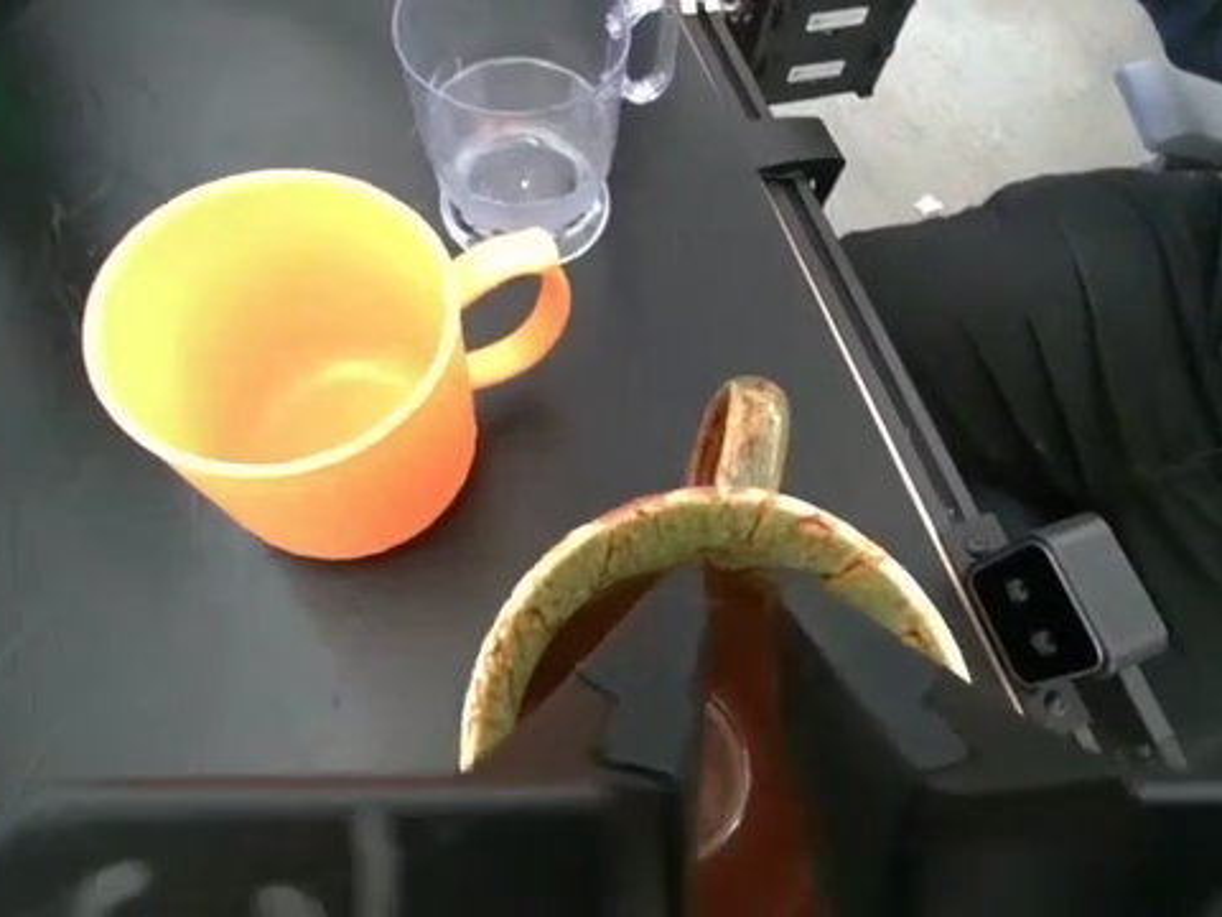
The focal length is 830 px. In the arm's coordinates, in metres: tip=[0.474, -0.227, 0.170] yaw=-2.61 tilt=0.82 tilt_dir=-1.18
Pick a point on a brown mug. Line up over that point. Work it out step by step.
Brown mug: pixel (721, 523)
Where the gripper would land: (620, 762)
Error right in the picture ≈ 0.009 m
Error up in the picture ≈ 0.035 m
Picture right, in the arm's axes = (cos(yaw), sin(yaw)) = (cos(-2.61), sin(-2.61)) = (-0.862, -0.507)
Picture up, in the arm's axes = (-sin(yaw), cos(yaw)) = (0.507, -0.862)
Move = error right × picture right + error up × picture up = 0.009 × (-0.862, -0.507) + 0.035 × (0.507, -0.862) = (0.010, -0.035) m
Target = tip + move = (0.474, -0.227) + (0.010, -0.035) = (0.484, -0.262) m
Distance to move = √(0.010² + (-0.035)²) = 0.036 m
Already lined up (within 0.02 m)? 0.036 ≥ 0.02, so no
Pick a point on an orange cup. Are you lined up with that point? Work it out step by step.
Orange cup: pixel (286, 373)
Where the gripper would land: (620, 762)
Error right in the picture ≈ -0.118 m
Error up in the picture ≈ 0.118 m
Picture right, in the arm's axes = (cos(yaw), sin(yaw)) = (cos(-2.61), sin(-2.61)) = (-0.862, -0.507)
Picture up, in the arm's axes = (-sin(yaw), cos(yaw)) = (0.507, -0.862)
Move = error right × picture right + error up × picture up = -0.118 × (-0.862, -0.507) + 0.118 × (0.507, -0.862) = (0.162, -0.042) m
Target = tip + move = (0.474, -0.227) + (0.162, -0.042) = (0.636, -0.269) m
Distance to move = √(0.162² + (-0.042)²) = 0.167 m
Lined up (within 0.02 m)? 0.167 ≥ 0.02, so no
